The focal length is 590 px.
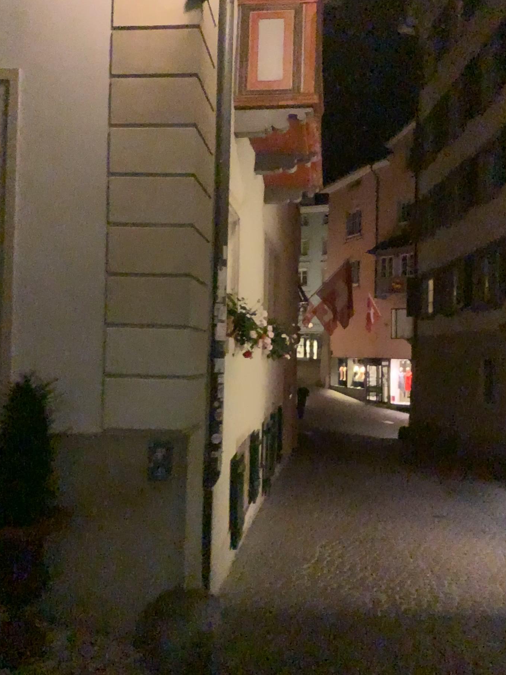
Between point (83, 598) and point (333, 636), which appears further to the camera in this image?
point (333, 636)

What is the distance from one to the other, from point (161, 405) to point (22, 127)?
1.99m

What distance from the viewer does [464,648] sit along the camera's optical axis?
400 cm

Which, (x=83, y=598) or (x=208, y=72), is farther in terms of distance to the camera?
(x=208, y=72)

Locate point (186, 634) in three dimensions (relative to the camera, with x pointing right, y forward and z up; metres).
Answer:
(-0.37, 3.35, -1.65)

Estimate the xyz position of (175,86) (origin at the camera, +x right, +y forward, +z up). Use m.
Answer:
(-0.48, 3.68, 1.57)

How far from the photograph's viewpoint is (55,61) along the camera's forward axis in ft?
12.4

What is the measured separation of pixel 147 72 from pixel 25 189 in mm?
1073

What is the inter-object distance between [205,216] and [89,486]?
1798mm

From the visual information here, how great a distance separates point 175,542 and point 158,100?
2.71 meters

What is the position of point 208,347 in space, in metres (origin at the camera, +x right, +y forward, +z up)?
(-0.30, 4.03, -0.07)

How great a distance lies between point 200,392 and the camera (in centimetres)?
367

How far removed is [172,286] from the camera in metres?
3.65

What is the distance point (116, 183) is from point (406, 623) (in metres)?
3.69

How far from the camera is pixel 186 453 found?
141 inches

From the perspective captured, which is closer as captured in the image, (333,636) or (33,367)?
(33,367)

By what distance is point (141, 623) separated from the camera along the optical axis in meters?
3.56

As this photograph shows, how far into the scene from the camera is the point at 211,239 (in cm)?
394

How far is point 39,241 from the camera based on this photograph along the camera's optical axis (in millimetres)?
3770

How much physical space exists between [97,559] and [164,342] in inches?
53.9

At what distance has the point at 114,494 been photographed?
3.63m
